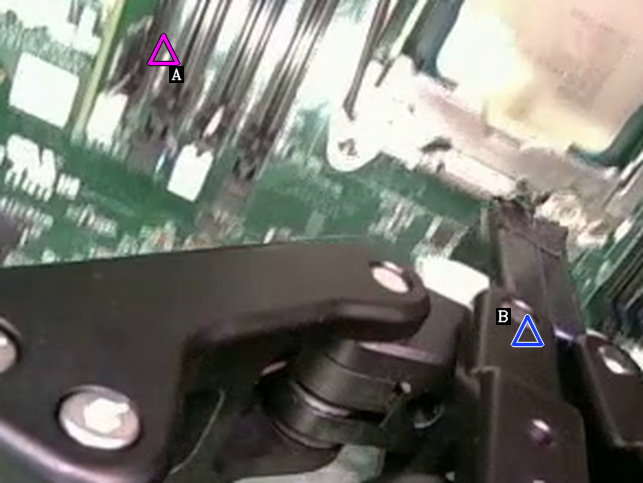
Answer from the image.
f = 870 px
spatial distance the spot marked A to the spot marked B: 4 inches
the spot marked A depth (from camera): 8 inches
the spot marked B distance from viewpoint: 5 inches
